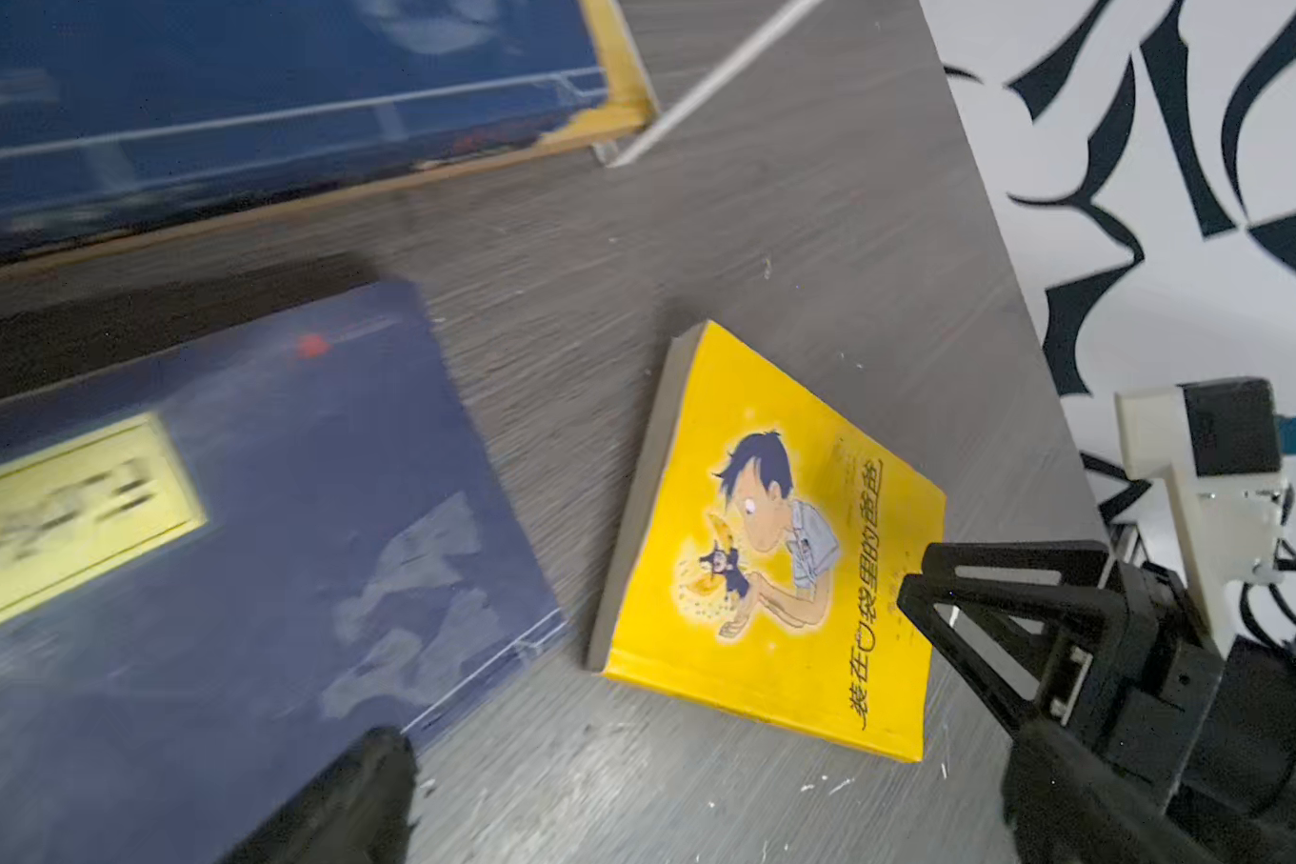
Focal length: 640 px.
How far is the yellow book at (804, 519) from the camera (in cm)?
29.1
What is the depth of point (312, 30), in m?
0.127
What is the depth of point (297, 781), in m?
0.174
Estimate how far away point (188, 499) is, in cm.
16.2
